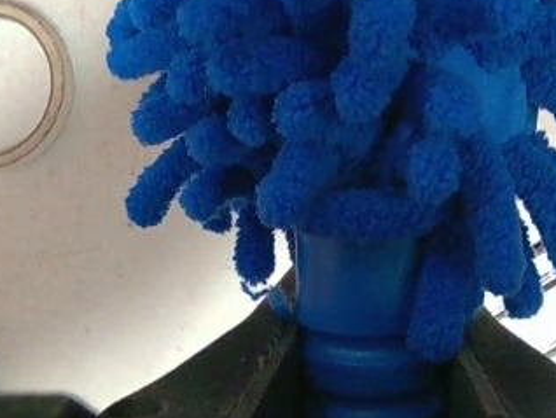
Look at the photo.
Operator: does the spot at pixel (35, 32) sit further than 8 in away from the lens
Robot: Yes.
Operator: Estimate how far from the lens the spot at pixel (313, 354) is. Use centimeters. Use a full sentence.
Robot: The spot at pixel (313, 354) sits 11.0 cm from the camera.
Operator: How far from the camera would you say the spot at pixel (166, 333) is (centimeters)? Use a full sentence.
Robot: From the viewpoint of this photo, the spot at pixel (166, 333) is 38.4 cm away.
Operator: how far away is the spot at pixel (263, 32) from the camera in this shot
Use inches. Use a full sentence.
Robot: The range from the camera to the spot at pixel (263, 32) is 3.8 in.
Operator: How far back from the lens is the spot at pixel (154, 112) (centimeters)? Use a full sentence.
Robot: Looking through the camera, the spot at pixel (154, 112) is about 11.2 cm away.
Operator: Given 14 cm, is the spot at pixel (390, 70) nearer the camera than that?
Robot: Yes.
